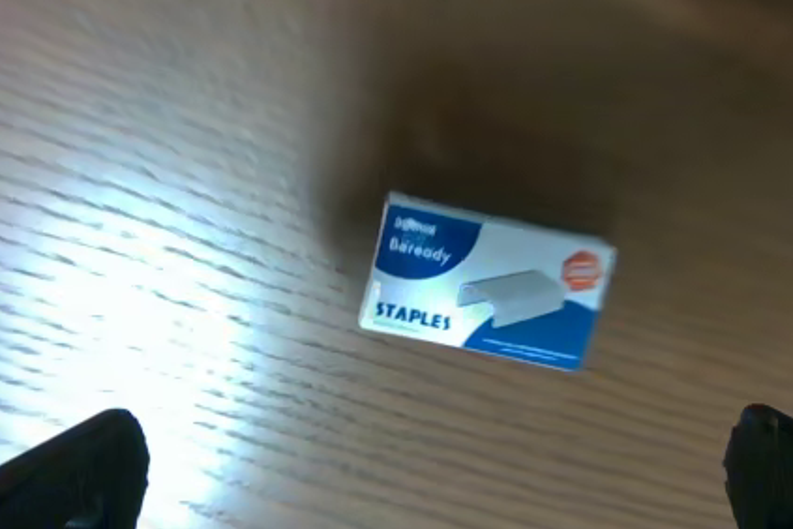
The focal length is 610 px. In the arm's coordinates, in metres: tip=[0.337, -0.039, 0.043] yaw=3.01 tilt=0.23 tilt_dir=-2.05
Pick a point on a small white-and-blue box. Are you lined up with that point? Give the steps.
Small white-and-blue box: at (490, 284)
Spot straight below the gripper: (412, 348)
Offset right in the image ≈ 0.017 m
Offset up in the image ≈ 0.015 m
Image right, in the arm's axes = (cos(yaw), sin(yaw)) = (cos(3.01), sin(3.01)) = (-0.991, 0.131)
Image up, in the arm's axes = (-sin(yaw), cos(yaw)) = (-0.131, -0.991)
Move = offset right · image right + offset up · image up = 0.017 · (-0.991, 0.131) + 0.015 · (-0.131, -0.991) = (-0.019, -0.013) m
New position = tip + move = (0.337, -0.039) + (-0.019, -0.013) = (0.318, -0.052) m
Distance to move = √((-0.019)² + (-0.013)²) = 0.023 m
Lined up (within 0.02 m)? 0.023 ≥ 0.02, so no
